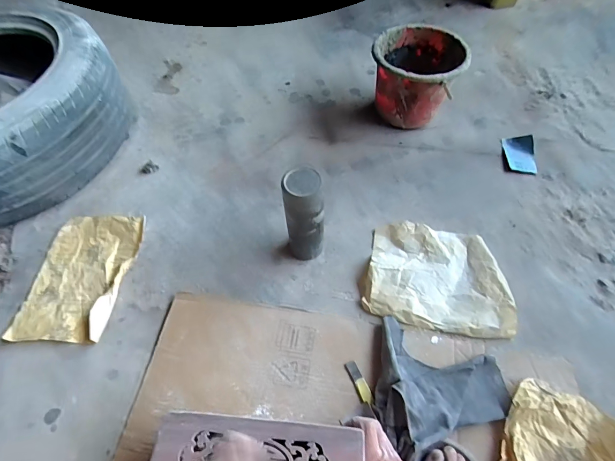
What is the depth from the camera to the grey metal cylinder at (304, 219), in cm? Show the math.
Opposite edges: (299, 167), (310, 259)
Physical size across the line of sight ≈ 17.2 cm
Apparent size = sqrt((310 - 299)^2 + (259 - 167)^2) = 93 px
Focal length ≈ 340 px
Distance = focal length * physical size / apparent size = 340 * 17.2 / 93 = 62.9 cm
